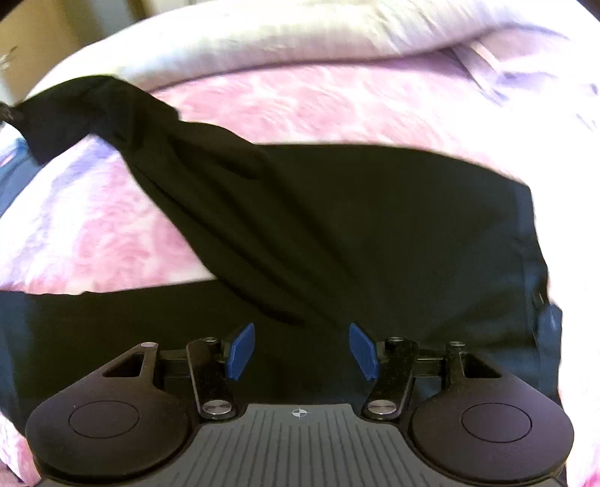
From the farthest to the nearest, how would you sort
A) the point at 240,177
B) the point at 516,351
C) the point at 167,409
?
the point at 240,177 → the point at 516,351 → the point at 167,409

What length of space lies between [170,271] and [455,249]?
317 mm

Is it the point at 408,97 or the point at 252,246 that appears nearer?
the point at 252,246

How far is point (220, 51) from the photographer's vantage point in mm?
448

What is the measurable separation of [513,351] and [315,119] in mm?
409

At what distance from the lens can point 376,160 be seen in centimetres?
33.3

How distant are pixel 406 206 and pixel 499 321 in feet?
0.54

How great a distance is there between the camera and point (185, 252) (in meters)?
0.31

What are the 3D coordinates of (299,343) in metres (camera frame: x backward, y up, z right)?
(-0.248, -0.077, 0.004)

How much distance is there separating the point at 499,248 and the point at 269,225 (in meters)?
0.27

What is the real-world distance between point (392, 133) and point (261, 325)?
0.32m

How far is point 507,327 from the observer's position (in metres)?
0.22

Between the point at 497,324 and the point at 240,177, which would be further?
the point at 240,177

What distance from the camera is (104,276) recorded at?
30.6 centimetres

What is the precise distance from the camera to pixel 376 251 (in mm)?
277

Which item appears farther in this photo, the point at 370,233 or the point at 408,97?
the point at 408,97

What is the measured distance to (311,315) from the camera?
25.8 cm

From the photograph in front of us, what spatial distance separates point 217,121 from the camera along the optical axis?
0.43 metres

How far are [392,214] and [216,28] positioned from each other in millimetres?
537

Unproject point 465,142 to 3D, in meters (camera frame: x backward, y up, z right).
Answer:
(-0.350, 0.182, 0.268)

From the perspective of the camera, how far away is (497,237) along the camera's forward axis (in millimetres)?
267

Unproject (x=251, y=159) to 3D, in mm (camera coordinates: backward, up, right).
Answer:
(-337, 127, -54)

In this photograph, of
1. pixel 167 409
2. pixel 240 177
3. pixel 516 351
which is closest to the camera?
pixel 167 409
